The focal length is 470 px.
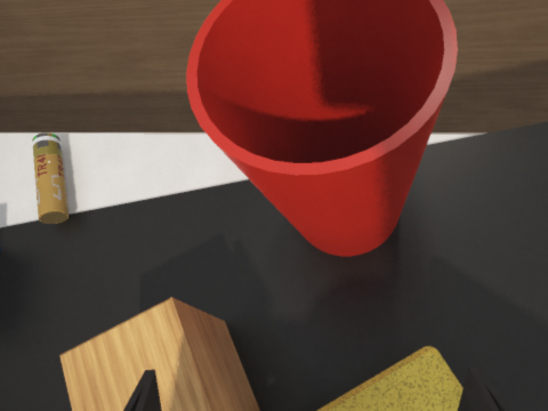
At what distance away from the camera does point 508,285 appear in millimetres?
192

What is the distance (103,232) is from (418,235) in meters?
0.156

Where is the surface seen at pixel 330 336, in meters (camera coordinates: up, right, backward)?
(-0.056, 0.024, -0.200)

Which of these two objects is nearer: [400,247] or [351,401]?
[351,401]

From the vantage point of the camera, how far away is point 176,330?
154mm

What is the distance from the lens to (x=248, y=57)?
0.497 ft

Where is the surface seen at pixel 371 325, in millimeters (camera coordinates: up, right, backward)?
(-51, 41, -198)

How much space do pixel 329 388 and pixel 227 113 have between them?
119 millimetres

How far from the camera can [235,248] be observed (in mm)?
224

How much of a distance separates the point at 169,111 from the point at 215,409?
2.765 ft

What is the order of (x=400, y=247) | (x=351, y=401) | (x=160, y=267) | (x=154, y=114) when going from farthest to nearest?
(x=154, y=114) → (x=160, y=267) → (x=400, y=247) → (x=351, y=401)

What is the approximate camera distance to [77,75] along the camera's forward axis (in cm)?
85.3

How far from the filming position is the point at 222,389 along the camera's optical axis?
0.531ft

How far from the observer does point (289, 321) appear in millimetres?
206

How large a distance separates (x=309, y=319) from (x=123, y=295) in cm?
9.2

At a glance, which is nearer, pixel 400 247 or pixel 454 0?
pixel 400 247

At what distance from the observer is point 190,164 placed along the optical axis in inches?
9.86
